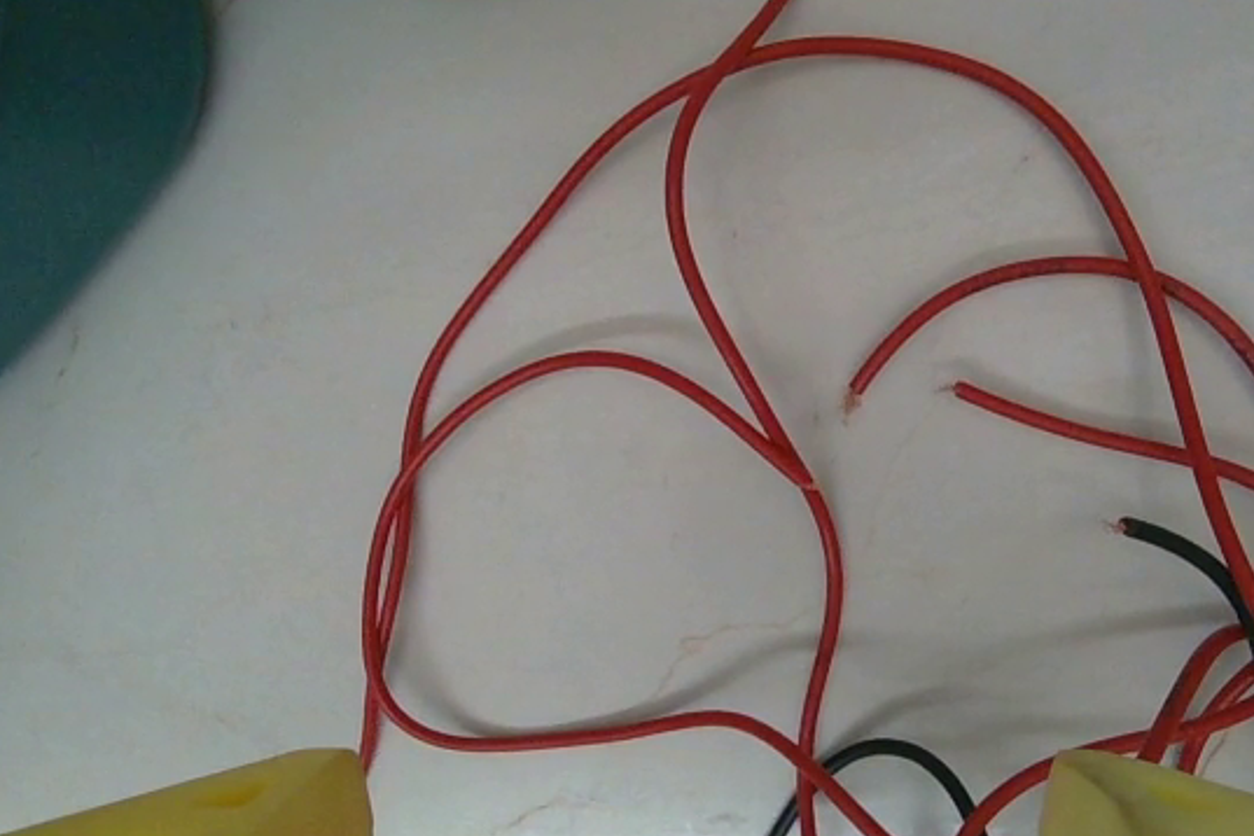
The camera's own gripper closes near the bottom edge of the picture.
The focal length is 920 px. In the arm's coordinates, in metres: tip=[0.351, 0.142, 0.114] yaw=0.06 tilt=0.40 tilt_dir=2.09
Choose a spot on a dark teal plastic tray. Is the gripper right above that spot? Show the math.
Dark teal plastic tray: pixel (78, 8)
Where the gripper would land: (792, 581)
Gap right in the picture ≈ -0.117 m
Gap up in the picture ≈ 0.103 m
Picture right, in the arm's axes = (cos(yaw), sin(yaw)) = (cos(0.06), sin(0.06)) = (0.998, 0.060)
Picture up, in the arm's axes = (-sin(yaw), cos(yaw)) = (-0.060, 0.998)
Move = gap right × picture right + gap up × picture up = -0.117 × (0.998, 0.060) + 0.103 × (-0.060, 0.998) = (-0.123, 0.096) m
New position = tip + move = (0.351, 0.142) + (-0.123, 0.096) = (0.228, 0.238) m
Length of the move = √((-0.123)² + 0.096²) = 0.156 m
Lined up (within 0.02 m)? 0.156 ≥ 0.02, so no
